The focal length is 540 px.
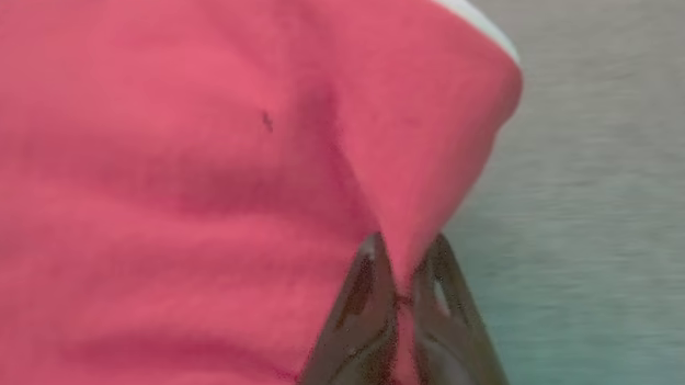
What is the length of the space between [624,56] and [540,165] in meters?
0.047

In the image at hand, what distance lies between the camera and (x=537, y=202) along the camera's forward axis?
0.137m

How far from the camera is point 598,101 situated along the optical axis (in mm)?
149

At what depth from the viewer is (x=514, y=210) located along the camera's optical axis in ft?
0.451

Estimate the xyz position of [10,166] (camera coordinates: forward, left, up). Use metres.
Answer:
(0.150, 0.087, 0.007)

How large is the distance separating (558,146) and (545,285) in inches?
1.60

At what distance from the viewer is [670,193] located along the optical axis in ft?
0.434

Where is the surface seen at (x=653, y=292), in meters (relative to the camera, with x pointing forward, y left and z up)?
(0.122, -0.074, -0.024)

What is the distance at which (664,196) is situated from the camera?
132 millimetres

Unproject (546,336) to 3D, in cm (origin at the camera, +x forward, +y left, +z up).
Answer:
(12.2, -4.8, -3.4)

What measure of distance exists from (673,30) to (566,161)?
0.200 ft

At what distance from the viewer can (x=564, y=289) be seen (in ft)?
0.413

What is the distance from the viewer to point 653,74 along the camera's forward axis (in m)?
0.151

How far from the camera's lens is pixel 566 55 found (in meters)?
0.159

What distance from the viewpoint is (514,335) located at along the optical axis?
12.3 centimetres
